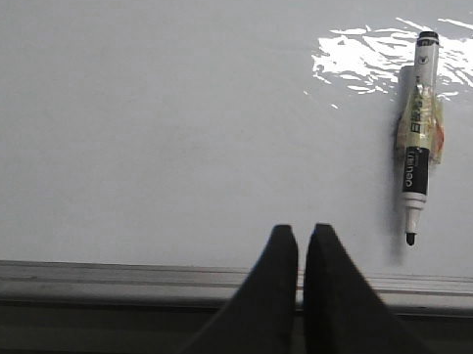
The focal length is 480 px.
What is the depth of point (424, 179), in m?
0.289
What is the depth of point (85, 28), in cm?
33.1
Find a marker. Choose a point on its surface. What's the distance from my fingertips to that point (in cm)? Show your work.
Where the fingertips would meet: at (302, 259), depth ≈ 11.6 cm
Marker: at (417, 116), depth ≈ 29.9 cm
Forward = object depth − fingertip depth = 29.9 − 11.6 = 18.3 cm
Right of the fingertips ≈ 7.1 cm
Down from the fingertips ≈ -3.6 cm
Distance = √(forward² + right² + down²) = √(18.3² + 7.1² + (-3.6)²) = 20.0 cm
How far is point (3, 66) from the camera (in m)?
0.317
